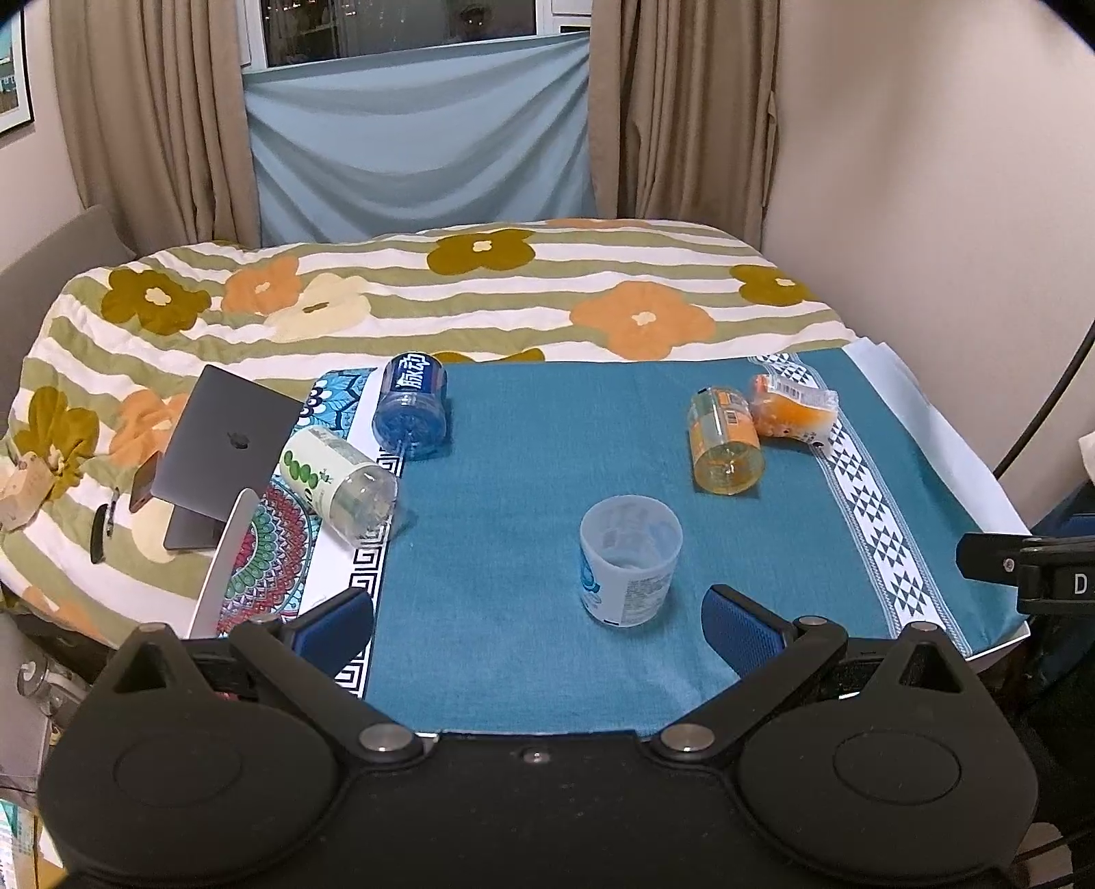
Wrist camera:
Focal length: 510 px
The horizontal direction the laptop must move in the image to reach the blue bottle is right.
Sliding the blue bottle over to the teal cloth at 484,640 would move it in the image in this vertical direction: down.
Since the teal cloth at 484,640 won't move, the laptop must go to the right in the image to meet it.
Pushing the blue bottle to the laptop moves it, in depth from the camera, farther
Looking at the image, the laptop is positioned relative to the teal cloth at 484,640 in this vertical direction: up.
Pushing the laptop to the teal cloth at 484,640 moves it, in depth from the camera, closer
